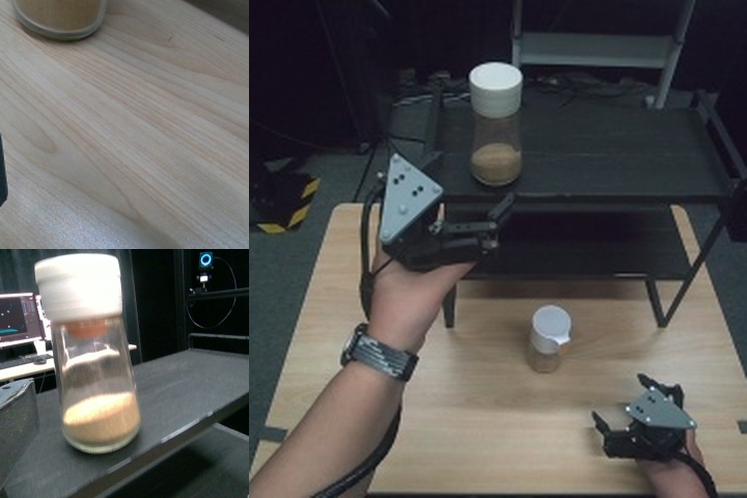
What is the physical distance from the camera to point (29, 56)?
0.102 meters

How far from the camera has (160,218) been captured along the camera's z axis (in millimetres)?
76

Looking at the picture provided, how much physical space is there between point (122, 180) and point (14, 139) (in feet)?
0.106

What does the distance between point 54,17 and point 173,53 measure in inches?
2.13

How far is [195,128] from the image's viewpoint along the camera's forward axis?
101mm

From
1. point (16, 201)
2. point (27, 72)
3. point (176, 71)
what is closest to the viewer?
point (16, 201)

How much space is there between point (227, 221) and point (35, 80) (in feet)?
0.242

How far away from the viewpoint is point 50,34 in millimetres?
108

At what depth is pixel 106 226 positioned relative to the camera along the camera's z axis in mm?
71

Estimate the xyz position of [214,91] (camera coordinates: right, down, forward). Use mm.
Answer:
(37, -14, 118)

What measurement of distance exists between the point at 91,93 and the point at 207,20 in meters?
0.094

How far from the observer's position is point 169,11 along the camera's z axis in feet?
0.502

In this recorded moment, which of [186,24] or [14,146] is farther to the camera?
[186,24]

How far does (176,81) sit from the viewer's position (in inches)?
4.53

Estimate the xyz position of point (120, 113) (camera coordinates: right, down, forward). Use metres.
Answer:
(-0.002, -0.004, 0.096)

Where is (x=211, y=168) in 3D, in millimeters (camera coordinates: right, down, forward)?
(28, 14, 92)

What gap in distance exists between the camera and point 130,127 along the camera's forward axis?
0.093 m

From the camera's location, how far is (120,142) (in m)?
0.089

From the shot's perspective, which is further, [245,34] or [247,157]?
[245,34]

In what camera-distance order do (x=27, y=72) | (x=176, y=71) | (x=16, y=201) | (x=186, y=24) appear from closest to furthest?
(x=16, y=201) < (x=27, y=72) < (x=176, y=71) < (x=186, y=24)

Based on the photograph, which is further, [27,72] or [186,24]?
[186,24]

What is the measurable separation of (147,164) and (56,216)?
0.031m

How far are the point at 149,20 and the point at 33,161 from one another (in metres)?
0.096
